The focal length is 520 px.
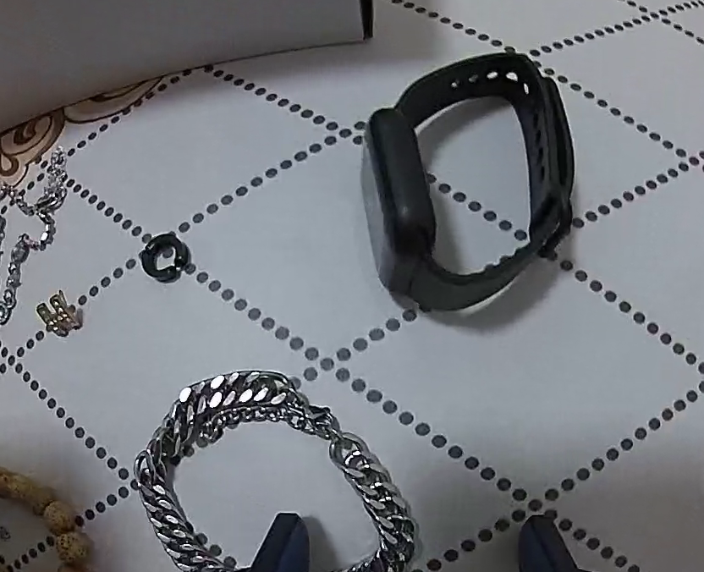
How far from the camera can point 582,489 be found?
114 mm

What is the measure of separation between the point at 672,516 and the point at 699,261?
0.073m

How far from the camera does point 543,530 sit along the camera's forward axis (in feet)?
0.330

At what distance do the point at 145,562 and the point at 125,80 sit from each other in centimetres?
15.8

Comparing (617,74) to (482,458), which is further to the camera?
(617,74)

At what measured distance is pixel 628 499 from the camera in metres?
0.111

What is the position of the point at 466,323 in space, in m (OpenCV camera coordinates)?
(0.029, 0.009, 0.130)

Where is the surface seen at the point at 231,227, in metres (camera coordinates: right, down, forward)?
(-0.034, -0.017, 0.146)

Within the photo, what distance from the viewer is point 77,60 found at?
0.150 m

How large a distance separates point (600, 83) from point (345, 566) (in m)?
0.163

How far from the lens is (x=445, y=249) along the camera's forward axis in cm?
13.7

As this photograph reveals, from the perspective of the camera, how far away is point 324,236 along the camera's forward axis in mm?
142

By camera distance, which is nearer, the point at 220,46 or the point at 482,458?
the point at 482,458

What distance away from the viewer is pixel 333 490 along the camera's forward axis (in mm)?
122

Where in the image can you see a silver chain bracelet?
[263, 479]

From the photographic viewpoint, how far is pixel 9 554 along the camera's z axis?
0.127 m

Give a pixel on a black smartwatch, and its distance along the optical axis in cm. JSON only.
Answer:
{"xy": [467, 190], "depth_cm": 14.1}

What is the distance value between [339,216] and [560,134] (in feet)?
0.205

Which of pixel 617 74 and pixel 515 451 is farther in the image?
pixel 617 74
